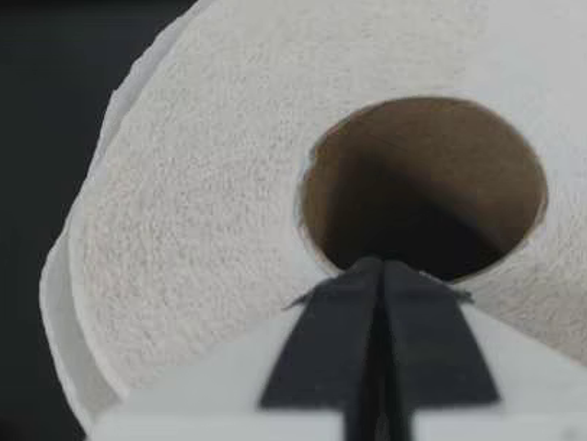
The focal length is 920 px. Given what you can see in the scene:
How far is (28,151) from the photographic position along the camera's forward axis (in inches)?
18.41

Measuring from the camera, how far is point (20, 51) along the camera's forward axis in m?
0.502

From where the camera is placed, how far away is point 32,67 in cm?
49.5

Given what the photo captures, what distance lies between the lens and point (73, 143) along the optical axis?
18.30 inches

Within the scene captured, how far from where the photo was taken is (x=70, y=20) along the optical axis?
50.6 centimetres

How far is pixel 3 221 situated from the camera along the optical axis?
44.9 cm

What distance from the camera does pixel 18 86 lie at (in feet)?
1.608

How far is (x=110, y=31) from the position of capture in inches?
19.64
